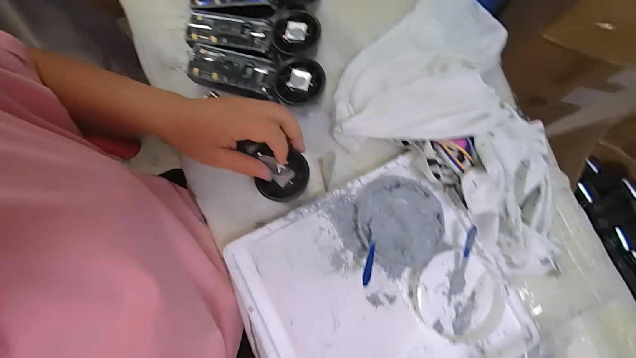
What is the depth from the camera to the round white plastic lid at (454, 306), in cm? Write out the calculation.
Opposite edges: (411, 296), (505, 296)
Physical size across the line of sight ≈ 10.6 cm
Size in pixels = 505 − 411 = 94 px
Focal length ≈ 290 px
Depth = focal length × physical size / size in pixels = 290 × 10.6 / 94 = 32.7 cm
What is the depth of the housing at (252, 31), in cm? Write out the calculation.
Opposite edges: (185, 33), (320, 33)
Physical size across the line of sight ≈ 16.7 cm
Size in pixels = 320 − 185 = 135 px
Depth = focal length × physical size / size in pixels = 290 × 16.7 / 135 = 35.9 cm
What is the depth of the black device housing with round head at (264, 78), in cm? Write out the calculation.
Opposite edges: (186, 67), (324, 85)
Physical size across the line of sight ≈ 16.6 cm
Size in pixels = √((324 − 186)² + (85 − 67)²) = 139 px
Depth = focal length × physical size / size in pixels = 290 × 16.6 / 139 = 34.6 cm
